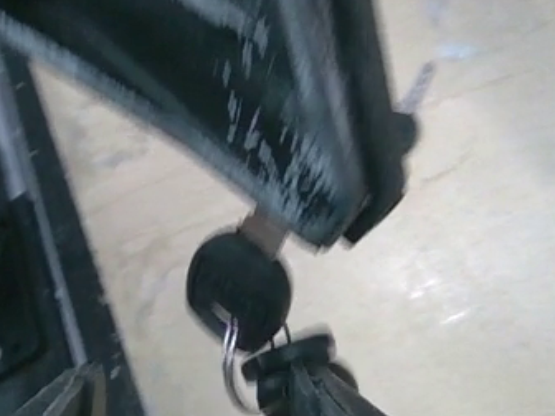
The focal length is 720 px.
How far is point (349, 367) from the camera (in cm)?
35.4
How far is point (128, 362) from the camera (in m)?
0.42
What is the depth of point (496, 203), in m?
0.35
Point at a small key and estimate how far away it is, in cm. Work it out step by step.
Position in the image: (237, 279)
Edge pixels: (198, 249), (278, 329)
Span in pixels = sqrt((278 - 198)^2 + (329 - 249)^2) = 113 px
True span: about 2.2 cm
Distance = focal length * true span / span in pixels = 720 * 2.2 / 113 = 14.0 cm
